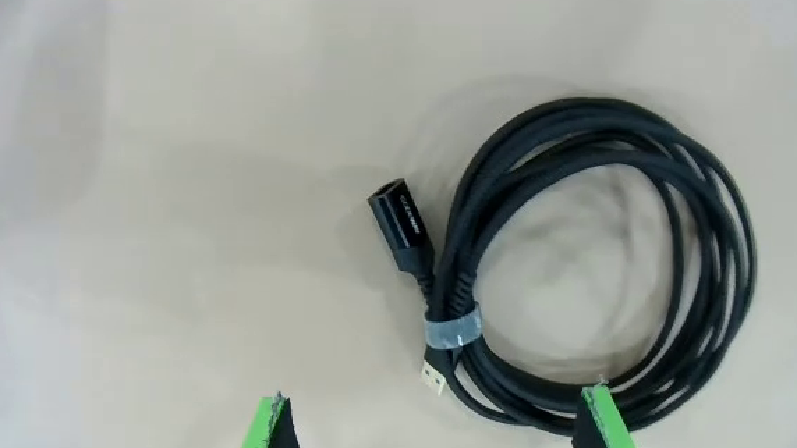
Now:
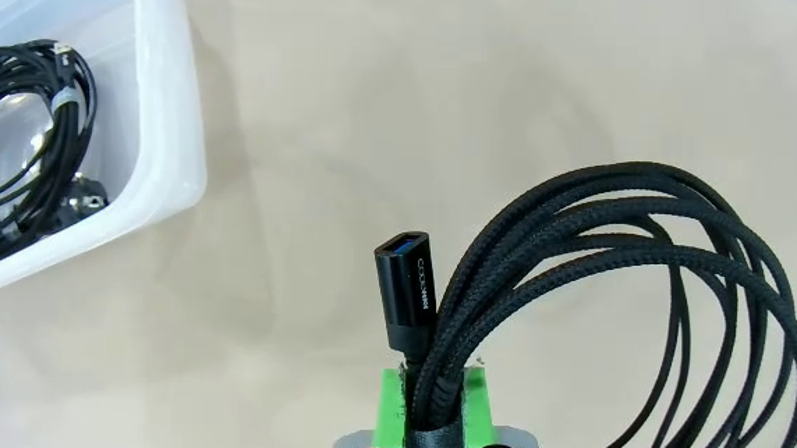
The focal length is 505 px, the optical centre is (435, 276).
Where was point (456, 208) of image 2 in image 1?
[431, 20]
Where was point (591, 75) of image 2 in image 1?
out of view
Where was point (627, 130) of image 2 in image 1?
out of view
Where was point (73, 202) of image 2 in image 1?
out of view
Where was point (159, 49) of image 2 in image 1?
out of view
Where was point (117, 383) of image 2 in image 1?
out of view
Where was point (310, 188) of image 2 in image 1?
out of view
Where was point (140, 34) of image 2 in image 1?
out of view
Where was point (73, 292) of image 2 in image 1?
out of view
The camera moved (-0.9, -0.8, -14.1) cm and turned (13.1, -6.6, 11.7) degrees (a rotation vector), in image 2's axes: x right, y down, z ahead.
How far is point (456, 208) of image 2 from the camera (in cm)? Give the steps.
Match in image 1: (431, 20)
Lens distortion: too large to triangulate
Depth by eye ≈ 32.4 cm
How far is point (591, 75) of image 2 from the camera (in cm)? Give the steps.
Match in image 1: out of view, so can't triangulate
Depth by eye ≈ 32.3 cm
